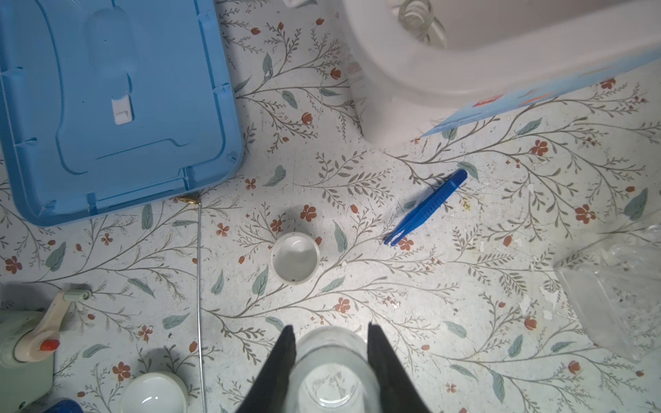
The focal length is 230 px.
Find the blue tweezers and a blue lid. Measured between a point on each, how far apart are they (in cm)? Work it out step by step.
Blue tweezers: at (418, 215), depth ≈ 21.9 cm
Blue lid: at (120, 132), depth ≈ 24.8 cm
Difference in the image plane ≈ 31.9 cm
Depth difference = 24.8 - 21.9 = 2.9 cm
Distance = sqrt(difference in the image plane^2 + depth difference^2) = sqrt(31.9^2 + 2.9^2) = 32.0 cm
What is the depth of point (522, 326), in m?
0.233
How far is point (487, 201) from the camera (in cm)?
23.6
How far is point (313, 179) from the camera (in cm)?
24.4
